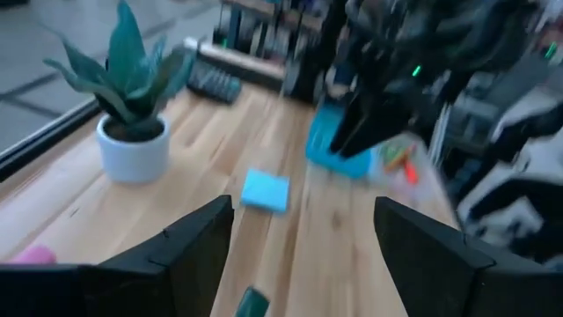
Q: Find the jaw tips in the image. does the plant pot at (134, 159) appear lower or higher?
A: higher
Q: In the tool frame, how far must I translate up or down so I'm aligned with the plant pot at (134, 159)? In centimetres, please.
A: 8.2 centimetres down
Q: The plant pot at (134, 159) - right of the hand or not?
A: no
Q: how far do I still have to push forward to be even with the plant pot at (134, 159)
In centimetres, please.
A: 28.9 centimetres
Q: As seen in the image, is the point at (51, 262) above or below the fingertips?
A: below
